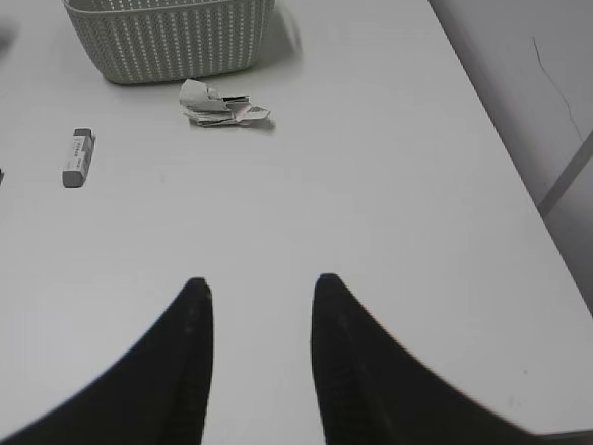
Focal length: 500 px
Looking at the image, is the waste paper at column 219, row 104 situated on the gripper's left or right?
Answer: Confirmed: left.
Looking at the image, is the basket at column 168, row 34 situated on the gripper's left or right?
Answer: Confirmed: left.
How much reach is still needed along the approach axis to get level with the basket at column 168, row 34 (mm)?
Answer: 408 mm.
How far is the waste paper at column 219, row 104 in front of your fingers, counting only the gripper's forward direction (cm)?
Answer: About 38.1 cm.
